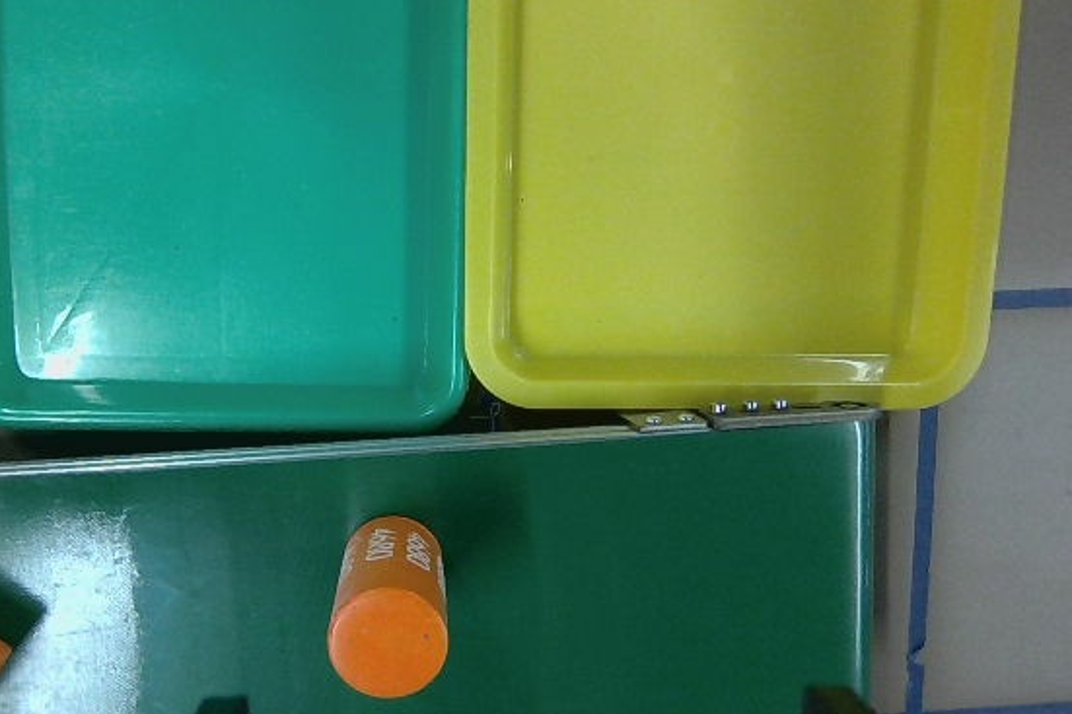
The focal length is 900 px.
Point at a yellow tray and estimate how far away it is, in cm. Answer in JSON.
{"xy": [736, 127], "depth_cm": 46.2}
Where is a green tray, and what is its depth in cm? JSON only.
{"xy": [201, 117], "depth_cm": 44.9}
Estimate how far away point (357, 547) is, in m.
0.385
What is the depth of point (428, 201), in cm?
45.6
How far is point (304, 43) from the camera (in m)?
0.446
